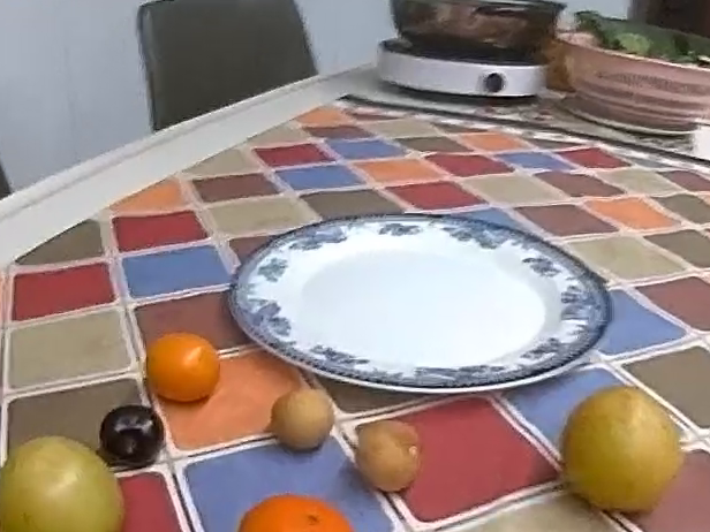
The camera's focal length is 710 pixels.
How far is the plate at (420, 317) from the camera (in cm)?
40.1
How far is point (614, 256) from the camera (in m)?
0.51
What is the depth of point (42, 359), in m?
0.33
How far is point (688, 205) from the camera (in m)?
0.64
